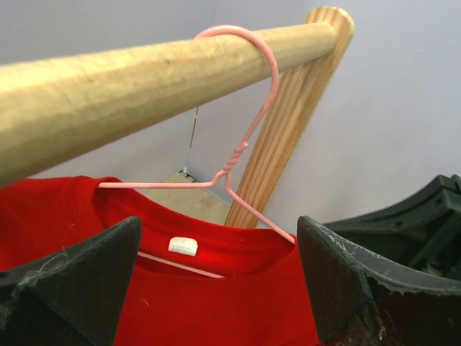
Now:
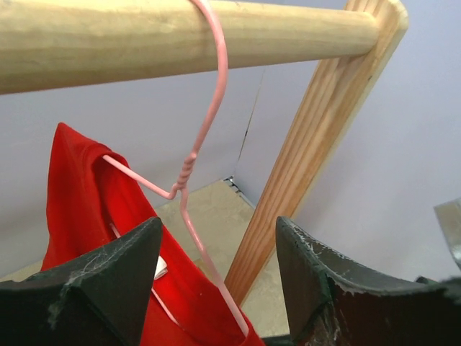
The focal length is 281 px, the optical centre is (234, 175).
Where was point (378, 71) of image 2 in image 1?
[336, 66]
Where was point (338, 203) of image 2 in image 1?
[290, 176]
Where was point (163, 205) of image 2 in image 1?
hidden
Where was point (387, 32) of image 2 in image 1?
[342, 37]
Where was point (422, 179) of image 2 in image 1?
[355, 145]
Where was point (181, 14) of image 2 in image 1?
[243, 49]
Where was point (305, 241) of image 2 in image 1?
on the gripper
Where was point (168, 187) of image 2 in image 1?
hidden
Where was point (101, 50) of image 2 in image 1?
[210, 84]
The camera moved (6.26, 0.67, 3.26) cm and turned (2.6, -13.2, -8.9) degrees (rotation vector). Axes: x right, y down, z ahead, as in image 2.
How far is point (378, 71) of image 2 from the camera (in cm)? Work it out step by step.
Same point in image 1: (336, 66)
Lens distortion: small
Without the rotation = (336, 66) rotated by (-2.6, 13.2, 8.9) degrees = (432, 92)
Disparity in x = 432 - 378 = 54 px
Pixels from centre = 432 - 234 = 198 px
Depth = (focal length × move right - pixels from centre × move ahead) / disparity = (281 × 6.26 - 198 × 3.26) / 54 = (1759.06 - 645.48) / 54 = 1113.58 / 54 = 20.6 cm
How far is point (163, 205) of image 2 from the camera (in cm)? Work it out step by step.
Same point in image 1: hidden, so can't triangulate
Depth by eye ≈ 75.6 cm
